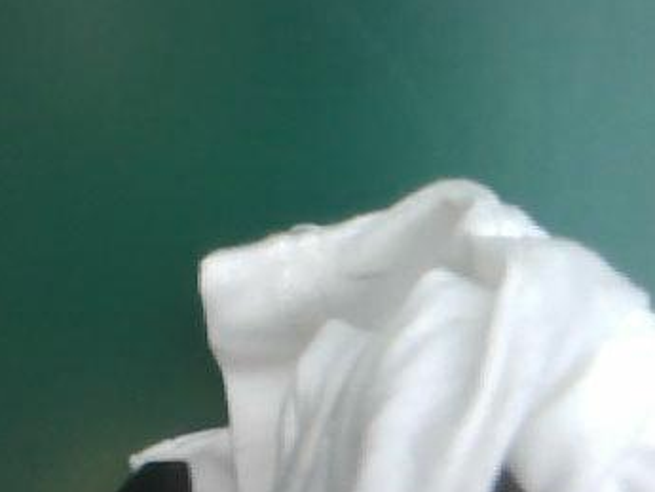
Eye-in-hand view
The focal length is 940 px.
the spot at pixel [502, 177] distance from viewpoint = 16.3 cm
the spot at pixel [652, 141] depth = 15.8 cm
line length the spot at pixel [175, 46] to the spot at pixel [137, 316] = 5.1 cm
